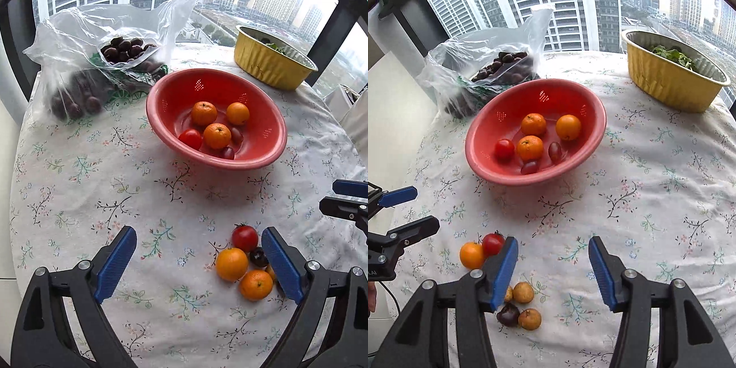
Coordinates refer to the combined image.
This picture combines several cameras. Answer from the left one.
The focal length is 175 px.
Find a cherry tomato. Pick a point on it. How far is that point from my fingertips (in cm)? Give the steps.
Where the fingertips would meet: pixel (198, 227), depth: about 13.1 cm
Cherry tomato: pixel (190, 139), depth: about 21.6 cm
Forward = object depth - fingertip depth = 21.6 - 13.1 = 8.5 cm
Right of the fingertips: about -1.0 cm
Down from the fingertips: about -8.8 cm
Total distance = sqrt(forward^2 + right^2 + down^2) = sqrt(8.5^2 + (-1.0)^2 + (-8.8)^2) = 12.3 cm
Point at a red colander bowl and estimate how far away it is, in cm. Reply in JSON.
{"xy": [209, 85], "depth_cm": 26.5}
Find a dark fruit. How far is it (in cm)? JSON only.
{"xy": [259, 256], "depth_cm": 17.8}
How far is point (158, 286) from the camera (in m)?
0.161
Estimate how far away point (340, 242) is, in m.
0.222
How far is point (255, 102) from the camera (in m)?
0.258
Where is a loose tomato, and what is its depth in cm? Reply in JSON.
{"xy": [245, 238], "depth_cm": 18.1}
